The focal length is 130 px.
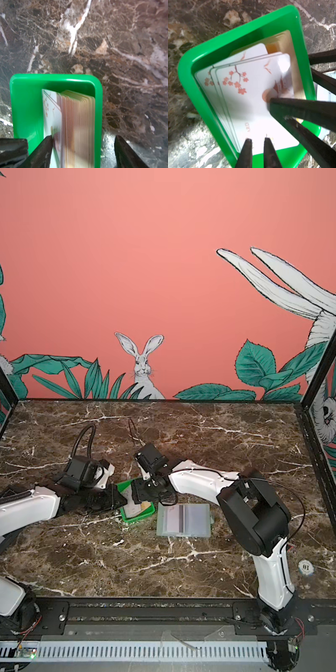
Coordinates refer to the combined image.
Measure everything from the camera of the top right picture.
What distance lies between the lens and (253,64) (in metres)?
0.093

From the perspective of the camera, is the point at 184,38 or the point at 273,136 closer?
the point at 184,38

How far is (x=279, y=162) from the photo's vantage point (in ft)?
0.244

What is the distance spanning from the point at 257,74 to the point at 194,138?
0.073 metres

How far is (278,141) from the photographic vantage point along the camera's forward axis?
4.92 inches

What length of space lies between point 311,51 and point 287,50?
104mm

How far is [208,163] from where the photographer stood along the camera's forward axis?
0.128m

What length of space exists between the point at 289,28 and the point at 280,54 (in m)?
0.029

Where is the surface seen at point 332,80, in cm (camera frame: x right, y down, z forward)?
(8.8, -0.4, 14.4)

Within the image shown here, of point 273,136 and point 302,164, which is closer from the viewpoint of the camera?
point 273,136

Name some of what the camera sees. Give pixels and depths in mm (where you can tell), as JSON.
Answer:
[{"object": "green tray", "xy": [184, 69]}, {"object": "credit cards", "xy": [251, 98], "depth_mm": 104}]

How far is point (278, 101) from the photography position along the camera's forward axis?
0.099 metres

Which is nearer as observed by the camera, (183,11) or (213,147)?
(183,11)

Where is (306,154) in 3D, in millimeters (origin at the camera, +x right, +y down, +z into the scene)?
(89, 106, 227)

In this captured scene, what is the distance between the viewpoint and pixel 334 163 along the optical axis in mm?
93

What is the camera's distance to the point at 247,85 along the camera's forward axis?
0.327ft

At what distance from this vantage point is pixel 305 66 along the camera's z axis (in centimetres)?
12.1
